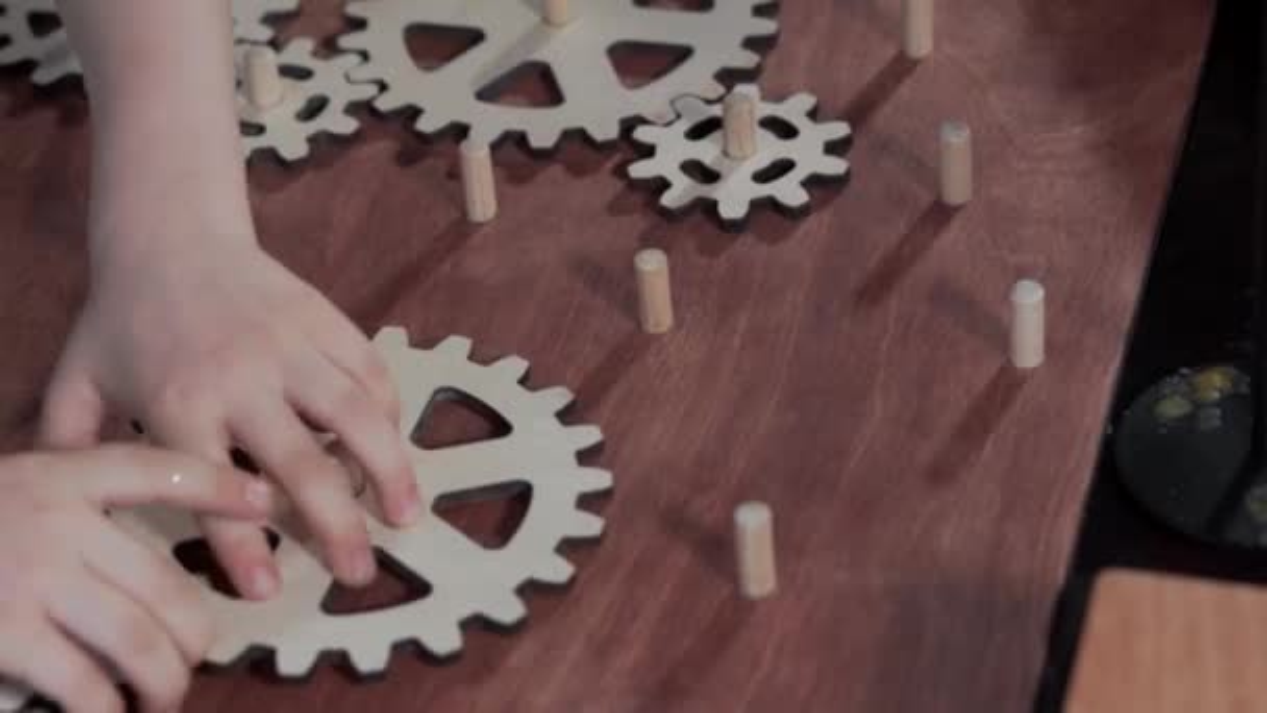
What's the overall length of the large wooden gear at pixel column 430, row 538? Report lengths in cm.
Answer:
19 centimeters
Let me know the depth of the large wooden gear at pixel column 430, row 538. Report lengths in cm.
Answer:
136 centimeters
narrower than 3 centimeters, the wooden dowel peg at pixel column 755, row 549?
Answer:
Yes
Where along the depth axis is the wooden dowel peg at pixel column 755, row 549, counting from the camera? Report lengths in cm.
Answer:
131 centimeters
